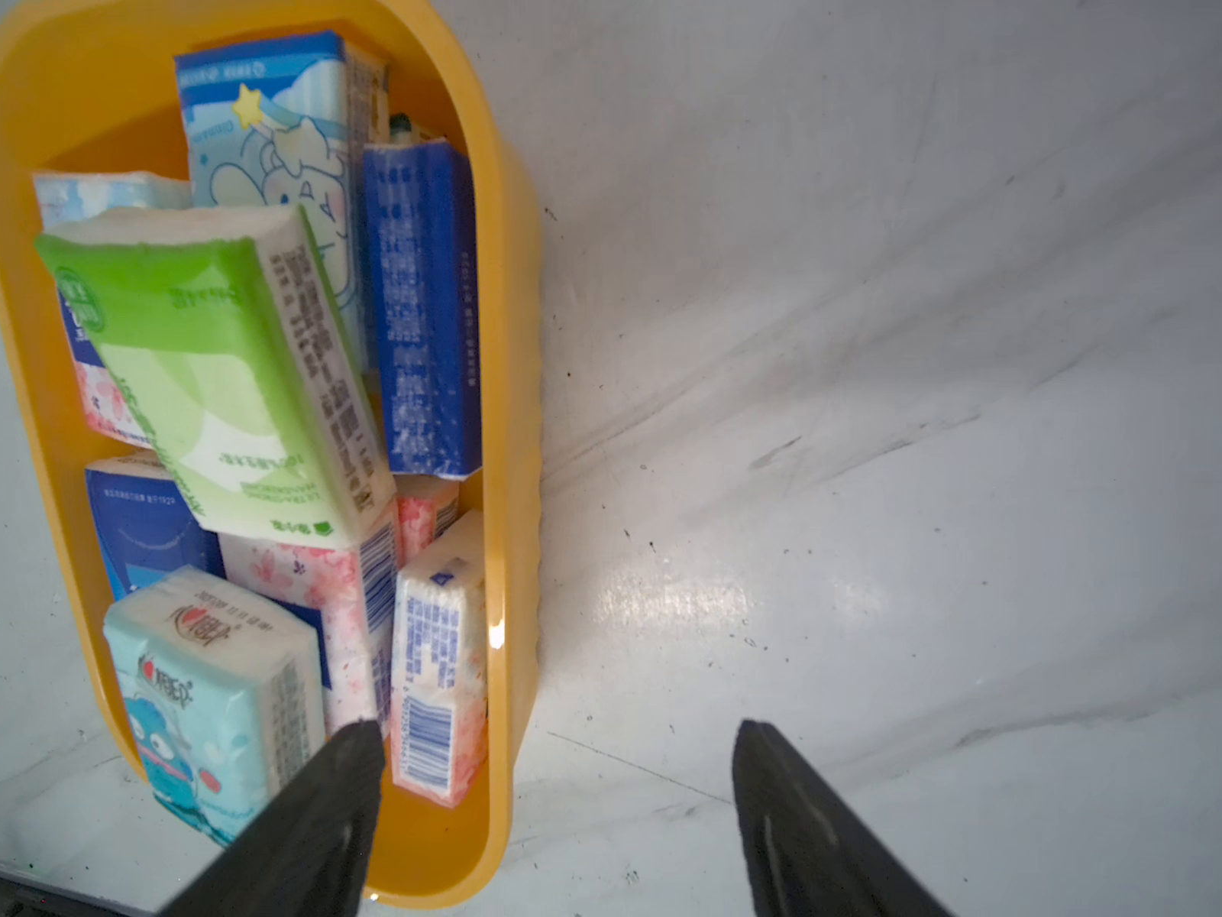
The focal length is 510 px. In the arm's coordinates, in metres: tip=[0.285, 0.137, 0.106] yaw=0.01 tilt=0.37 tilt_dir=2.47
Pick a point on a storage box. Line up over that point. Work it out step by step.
Storage box: pixel (66, 112)
Going straight down, the gripper lands at: (638, 551)
Error right in the image ≈ -0.159 m
Error up in the image ≈ 0.126 m
Image right, in the arm's axes = (cos(yaw), sin(yaw)) = (cos(0.01), sin(0.01)) = (1.000, 0.010)
Image up, in the arm's axes = (-sin(yaw), cos(yaw)) = (-0.010, 1.000)
Move = error right * image right + error up * image up = -0.159 * (1.000, 0.010) + 0.126 * (-0.010, 1.000) = (-0.160, 0.124) m
Target = tip + move = (0.285, 0.137) + (-0.160, 0.124) = (0.125, 0.261) m
Length of the move = sqrt((-0.160)^2 + 0.124^2) = 0.202 m
Already lined up (within 0.02 m)? 0.202 >= 0.02, so no
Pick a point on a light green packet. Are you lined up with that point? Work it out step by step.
Light green packet: pixel (192, 291)
Going straight down, the gripper lands at: (638, 551)
Error right in the image ≈ -0.075 m
Error up in the image ≈ 0.077 m
Image right, in the arm's axes = (cos(yaw), sin(yaw)) = (cos(0.01), sin(0.01)) = (1.000, 0.010)
Image up, in the arm's axes = (-sin(yaw), cos(yaw)) = (-0.010, 1.000)
Move = error right * image right + error up * image up = -0.075 * (1.000, 0.010) + 0.077 * (-0.010, 1.000) = (-0.076, 0.076) m
Target = tip + move = (0.285, 0.137) + (-0.076, 0.076) = (0.209, 0.213) m
Length of the move = sqrt((-0.076)^2 + 0.076^2) = 0.107 m
Lined up (within 0.02 m)? 0.107 >= 0.02, so no
